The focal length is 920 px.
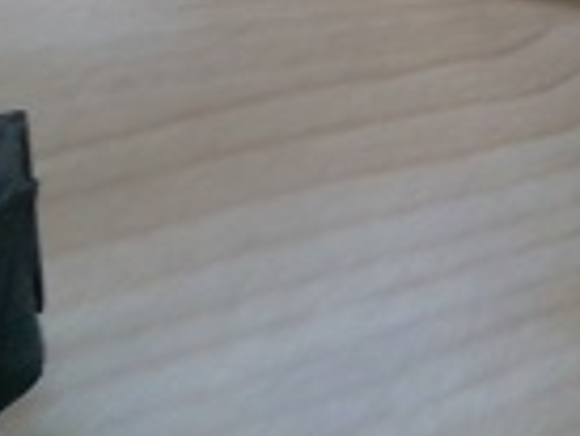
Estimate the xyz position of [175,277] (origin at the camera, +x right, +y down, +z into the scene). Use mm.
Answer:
(-16, 8, 128)

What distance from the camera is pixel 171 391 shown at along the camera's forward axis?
0.391 ft

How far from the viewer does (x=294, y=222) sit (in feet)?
0.449

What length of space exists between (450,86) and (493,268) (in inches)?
1.42

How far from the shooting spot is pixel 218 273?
0.130 metres

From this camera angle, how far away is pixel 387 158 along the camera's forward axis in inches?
5.81

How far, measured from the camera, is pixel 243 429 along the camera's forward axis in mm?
118

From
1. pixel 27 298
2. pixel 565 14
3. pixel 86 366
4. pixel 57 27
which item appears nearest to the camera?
pixel 27 298

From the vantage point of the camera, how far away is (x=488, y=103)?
15.9 cm

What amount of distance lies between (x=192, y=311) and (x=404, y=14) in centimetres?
7.3

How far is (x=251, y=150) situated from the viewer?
143 mm

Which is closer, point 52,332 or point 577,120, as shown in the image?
point 52,332

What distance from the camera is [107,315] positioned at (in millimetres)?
123

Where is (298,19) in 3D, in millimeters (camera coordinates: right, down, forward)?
(2, -35, 160)

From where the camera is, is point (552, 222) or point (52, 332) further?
point (552, 222)

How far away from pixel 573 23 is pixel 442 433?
0.091 metres

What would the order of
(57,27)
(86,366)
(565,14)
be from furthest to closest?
(565,14)
(57,27)
(86,366)

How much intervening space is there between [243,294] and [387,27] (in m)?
0.062

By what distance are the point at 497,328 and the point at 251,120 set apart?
49 mm

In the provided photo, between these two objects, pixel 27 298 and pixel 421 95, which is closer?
pixel 27 298

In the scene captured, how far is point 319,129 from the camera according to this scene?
14.8 centimetres

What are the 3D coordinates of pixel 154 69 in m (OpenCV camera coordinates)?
(-0.022, -0.024, 0.147)
